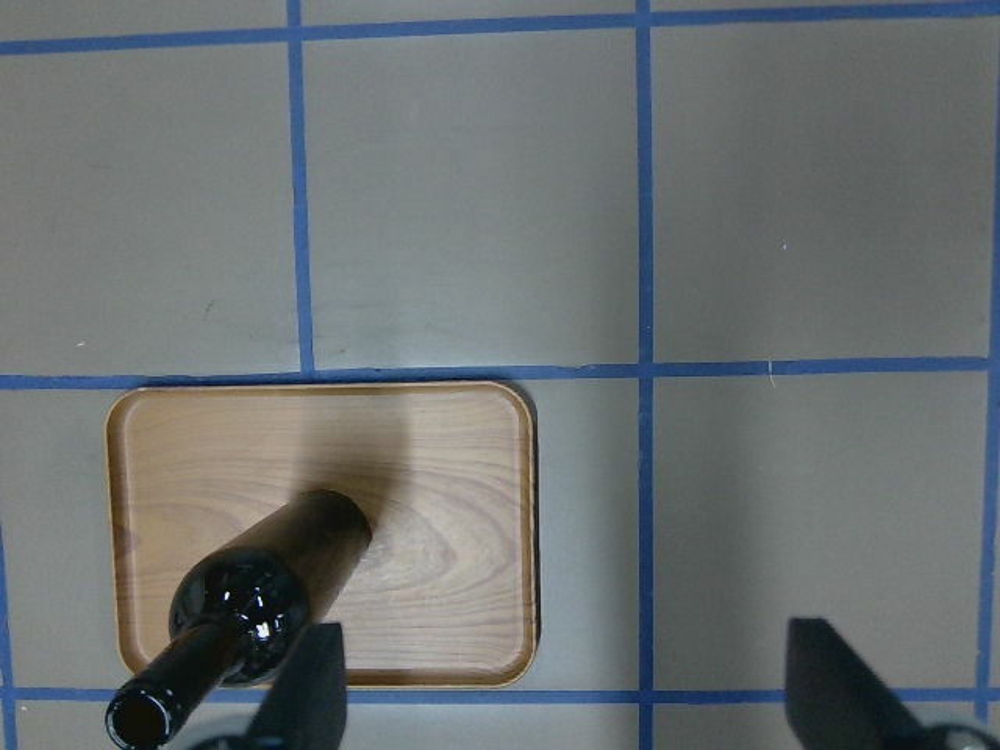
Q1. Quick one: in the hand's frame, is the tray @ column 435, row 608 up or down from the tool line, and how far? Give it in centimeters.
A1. down: 15.1

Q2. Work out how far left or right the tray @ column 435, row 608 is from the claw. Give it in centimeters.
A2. left: 6.4

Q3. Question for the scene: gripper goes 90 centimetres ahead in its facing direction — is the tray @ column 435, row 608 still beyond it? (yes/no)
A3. no

